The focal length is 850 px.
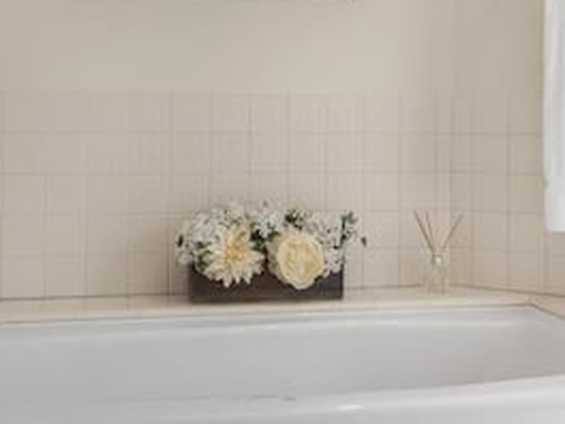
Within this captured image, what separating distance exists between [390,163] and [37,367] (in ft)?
3.85

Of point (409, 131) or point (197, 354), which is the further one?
point (409, 131)

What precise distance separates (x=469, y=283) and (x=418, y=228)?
23 cm

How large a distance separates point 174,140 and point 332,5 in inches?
24.9

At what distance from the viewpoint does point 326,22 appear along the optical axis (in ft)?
8.38

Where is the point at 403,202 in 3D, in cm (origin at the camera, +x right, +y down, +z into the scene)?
(38, -3, 265)

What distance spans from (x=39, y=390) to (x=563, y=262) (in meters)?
1.48

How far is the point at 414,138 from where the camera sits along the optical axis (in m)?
2.64

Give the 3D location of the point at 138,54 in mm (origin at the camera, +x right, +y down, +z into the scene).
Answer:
(-419, -459, 2460)

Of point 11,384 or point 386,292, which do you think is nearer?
point 11,384

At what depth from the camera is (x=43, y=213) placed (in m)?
2.46

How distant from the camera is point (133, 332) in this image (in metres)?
2.23

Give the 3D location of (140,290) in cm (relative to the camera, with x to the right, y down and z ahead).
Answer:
(-41, 22, 254)

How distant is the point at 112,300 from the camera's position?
2.44 m

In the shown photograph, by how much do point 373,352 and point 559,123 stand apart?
81 cm

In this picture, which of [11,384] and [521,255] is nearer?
[11,384]

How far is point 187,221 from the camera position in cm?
247

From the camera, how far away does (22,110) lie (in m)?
2.42

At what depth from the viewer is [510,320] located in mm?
2363

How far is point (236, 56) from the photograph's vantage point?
8.24 feet

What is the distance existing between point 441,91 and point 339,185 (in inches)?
17.3
